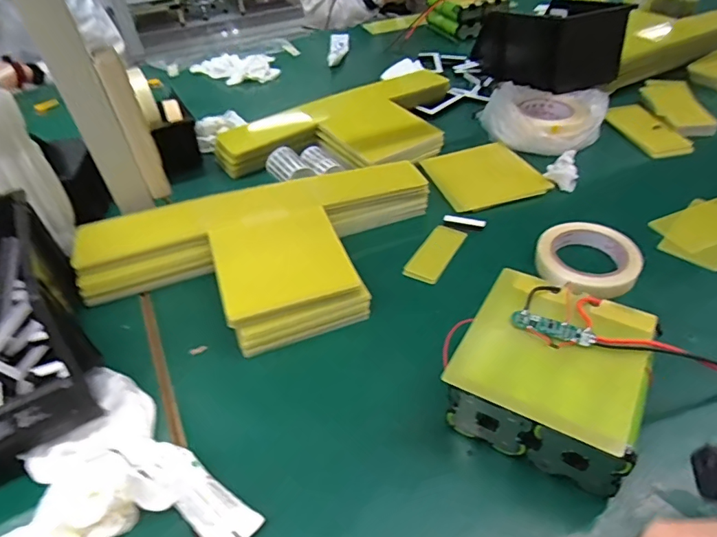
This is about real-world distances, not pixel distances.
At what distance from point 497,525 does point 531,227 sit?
387 mm

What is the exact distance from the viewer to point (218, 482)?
0.387m

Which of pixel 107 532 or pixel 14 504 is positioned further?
pixel 14 504

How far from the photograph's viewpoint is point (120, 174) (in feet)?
1.928

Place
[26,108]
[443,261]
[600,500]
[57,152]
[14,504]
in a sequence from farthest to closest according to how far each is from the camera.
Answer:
[26,108]
[57,152]
[443,261]
[14,504]
[600,500]

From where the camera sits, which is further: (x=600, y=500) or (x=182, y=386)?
(x=182, y=386)

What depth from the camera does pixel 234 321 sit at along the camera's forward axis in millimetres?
478

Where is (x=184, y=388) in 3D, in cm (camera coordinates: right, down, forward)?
(-16.3, 11.4, 46.7)

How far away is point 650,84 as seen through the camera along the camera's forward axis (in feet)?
2.721

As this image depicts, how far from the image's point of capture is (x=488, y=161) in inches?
28.87

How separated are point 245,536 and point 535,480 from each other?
0.741ft

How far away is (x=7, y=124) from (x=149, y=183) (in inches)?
5.70

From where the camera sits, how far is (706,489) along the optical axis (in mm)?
310

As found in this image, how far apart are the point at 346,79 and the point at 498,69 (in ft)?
0.974

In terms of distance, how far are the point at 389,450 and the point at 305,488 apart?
74 mm

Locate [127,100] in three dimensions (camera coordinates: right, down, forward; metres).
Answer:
(-0.248, -0.181, 0.550)

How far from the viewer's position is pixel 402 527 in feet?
1.175

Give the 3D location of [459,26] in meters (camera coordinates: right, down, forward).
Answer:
(0.217, -0.515, 1.062)

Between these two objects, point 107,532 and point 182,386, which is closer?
point 107,532

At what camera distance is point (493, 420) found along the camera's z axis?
1.253 feet

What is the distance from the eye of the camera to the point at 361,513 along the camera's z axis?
1.199ft

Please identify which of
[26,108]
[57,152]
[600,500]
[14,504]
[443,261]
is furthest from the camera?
[26,108]

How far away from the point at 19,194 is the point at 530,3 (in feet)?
3.766
